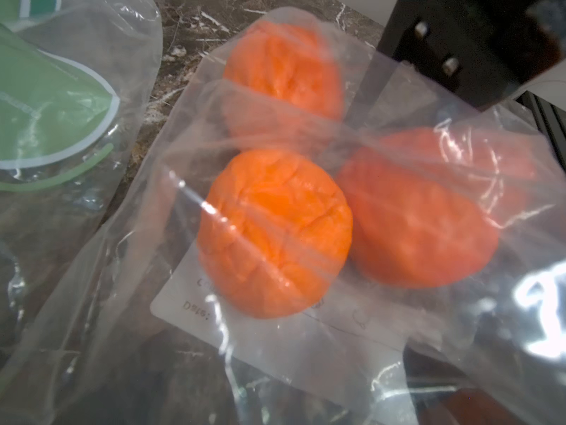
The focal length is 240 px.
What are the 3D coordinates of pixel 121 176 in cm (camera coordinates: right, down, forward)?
(-9.2, -1.9, 13.6)

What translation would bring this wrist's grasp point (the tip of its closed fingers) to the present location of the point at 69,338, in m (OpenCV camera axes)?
(-0.087, -0.003, 0.001)

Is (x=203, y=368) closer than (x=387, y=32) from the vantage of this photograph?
Yes

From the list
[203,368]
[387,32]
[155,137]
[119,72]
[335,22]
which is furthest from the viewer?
[335,22]

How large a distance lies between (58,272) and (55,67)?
9.8 centimetres

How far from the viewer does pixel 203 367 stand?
102 mm

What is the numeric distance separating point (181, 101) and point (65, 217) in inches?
3.91

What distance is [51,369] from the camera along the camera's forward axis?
0.296 feet

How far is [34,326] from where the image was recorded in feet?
0.313

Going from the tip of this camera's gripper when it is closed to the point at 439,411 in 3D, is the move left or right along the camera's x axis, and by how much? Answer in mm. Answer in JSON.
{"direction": "right", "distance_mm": 51}

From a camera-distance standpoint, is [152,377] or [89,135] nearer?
[152,377]

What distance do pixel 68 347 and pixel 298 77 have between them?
6.04 inches

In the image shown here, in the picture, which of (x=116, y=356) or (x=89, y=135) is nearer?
(x=116, y=356)

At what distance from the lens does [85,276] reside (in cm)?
10.8

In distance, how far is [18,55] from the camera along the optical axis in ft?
0.370

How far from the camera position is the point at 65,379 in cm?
9.0

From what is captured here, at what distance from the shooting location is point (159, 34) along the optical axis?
19.9 centimetres

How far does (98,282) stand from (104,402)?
60mm

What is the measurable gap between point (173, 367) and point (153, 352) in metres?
0.020

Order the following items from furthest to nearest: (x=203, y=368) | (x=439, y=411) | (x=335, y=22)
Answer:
(x=335, y=22) → (x=203, y=368) → (x=439, y=411)

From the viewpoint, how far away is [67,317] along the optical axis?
3.90 inches

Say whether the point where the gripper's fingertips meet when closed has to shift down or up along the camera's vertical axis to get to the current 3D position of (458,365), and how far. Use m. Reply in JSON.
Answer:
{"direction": "down", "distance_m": 0.026}

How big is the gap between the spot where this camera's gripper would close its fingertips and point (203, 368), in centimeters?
3.7

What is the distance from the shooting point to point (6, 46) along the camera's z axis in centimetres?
11.2

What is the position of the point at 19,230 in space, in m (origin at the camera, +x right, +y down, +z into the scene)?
(-0.121, 0.007, 0.111)

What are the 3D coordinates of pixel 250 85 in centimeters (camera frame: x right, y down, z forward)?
(-1.7, -6.4, 12.8)

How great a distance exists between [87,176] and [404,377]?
18.5cm
